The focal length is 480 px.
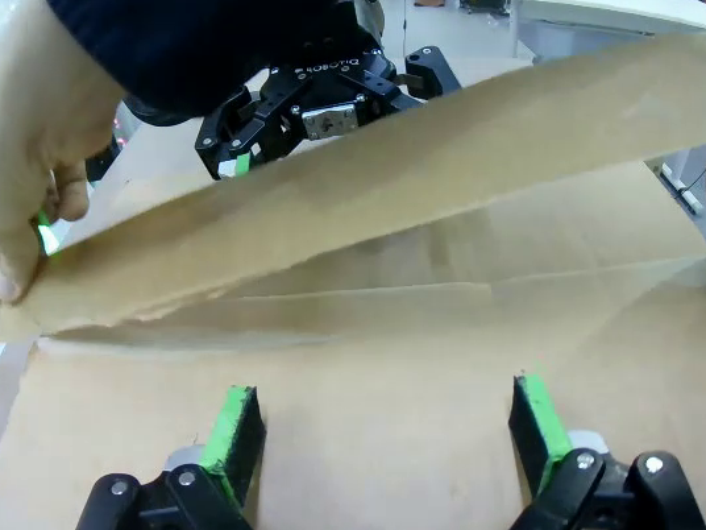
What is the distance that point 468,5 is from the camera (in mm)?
4401

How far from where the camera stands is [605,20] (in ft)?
3.903

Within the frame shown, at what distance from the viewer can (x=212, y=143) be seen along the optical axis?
13.00 inches

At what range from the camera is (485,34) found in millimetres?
3545

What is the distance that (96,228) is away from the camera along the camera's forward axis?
17.18 inches

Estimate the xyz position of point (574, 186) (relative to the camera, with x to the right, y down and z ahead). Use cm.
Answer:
(21.4, -7.5, 42.1)

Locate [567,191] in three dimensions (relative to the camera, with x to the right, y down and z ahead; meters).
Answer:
(0.202, -0.069, 0.414)

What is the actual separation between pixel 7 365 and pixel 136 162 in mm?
299

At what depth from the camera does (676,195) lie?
1.789 metres

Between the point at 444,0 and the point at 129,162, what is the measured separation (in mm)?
4998

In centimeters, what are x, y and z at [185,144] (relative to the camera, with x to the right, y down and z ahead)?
(-20.8, -14.8, 54.9)

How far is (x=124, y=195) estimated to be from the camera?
47.5cm

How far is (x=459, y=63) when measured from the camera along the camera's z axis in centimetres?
70.0

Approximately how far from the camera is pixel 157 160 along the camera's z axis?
0.524 meters
